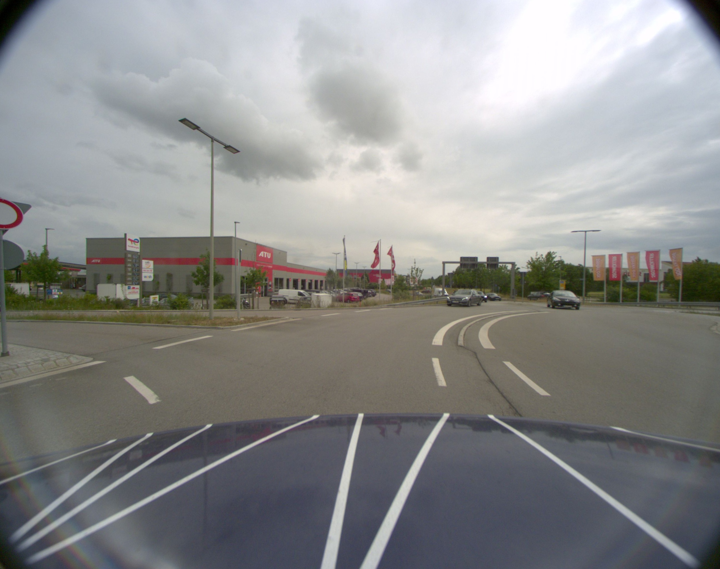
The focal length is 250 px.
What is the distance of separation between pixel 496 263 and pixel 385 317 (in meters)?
37.8

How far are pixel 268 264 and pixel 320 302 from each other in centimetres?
2841

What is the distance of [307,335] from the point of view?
27.9ft

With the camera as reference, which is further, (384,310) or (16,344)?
(384,310)

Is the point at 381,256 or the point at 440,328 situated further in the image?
the point at 381,256

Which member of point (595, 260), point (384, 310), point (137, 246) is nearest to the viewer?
point (384, 310)

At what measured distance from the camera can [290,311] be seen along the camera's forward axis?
1732 cm

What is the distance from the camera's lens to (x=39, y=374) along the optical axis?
461 centimetres

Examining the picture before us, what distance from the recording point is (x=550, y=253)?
52738 millimetres

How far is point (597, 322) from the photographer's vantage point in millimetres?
12209

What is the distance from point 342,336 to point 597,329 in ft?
33.0

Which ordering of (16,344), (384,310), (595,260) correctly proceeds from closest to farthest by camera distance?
(16,344), (384,310), (595,260)

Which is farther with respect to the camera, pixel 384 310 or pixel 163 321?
pixel 384 310

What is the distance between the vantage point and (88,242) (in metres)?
39.6

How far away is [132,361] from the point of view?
573cm

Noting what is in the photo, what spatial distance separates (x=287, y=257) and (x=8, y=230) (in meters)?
49.0

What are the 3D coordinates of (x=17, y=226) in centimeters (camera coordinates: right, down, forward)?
(-681, -121, 500)

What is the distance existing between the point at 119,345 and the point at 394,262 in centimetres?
2839

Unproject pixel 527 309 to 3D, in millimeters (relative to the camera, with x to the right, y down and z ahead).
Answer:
(13679, 1799, 20838)

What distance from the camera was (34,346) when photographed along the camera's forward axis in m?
7.30

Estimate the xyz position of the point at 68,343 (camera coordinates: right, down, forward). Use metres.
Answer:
(-8.88, 1.71, 7.67)

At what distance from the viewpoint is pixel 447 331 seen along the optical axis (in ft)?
30.8

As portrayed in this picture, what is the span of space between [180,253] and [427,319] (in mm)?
39003
